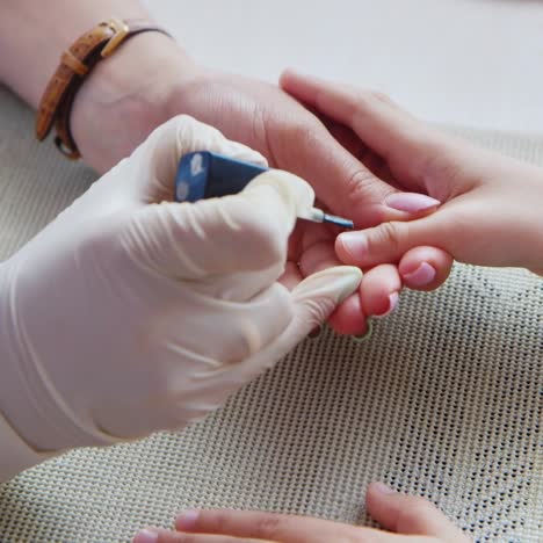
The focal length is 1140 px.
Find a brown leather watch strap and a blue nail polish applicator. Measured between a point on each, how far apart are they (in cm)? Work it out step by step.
Brown leather watch strap: at (78, 73), depth ≈ 42.7 cm
Blue nail polish applicator: at (226, 181), depth ≈ 31.2 cm
Offset in the image plane ≈ 7.8 cm
Depth offset = 42.7 − 31.2 = 11.5 cm
Straight-line distance = √(offset in the image plane² + depth offset²) = √(7.8² + 11.5²) = 13.9 cm
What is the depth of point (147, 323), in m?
0.303
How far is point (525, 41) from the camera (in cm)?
49.1
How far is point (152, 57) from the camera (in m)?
0.428
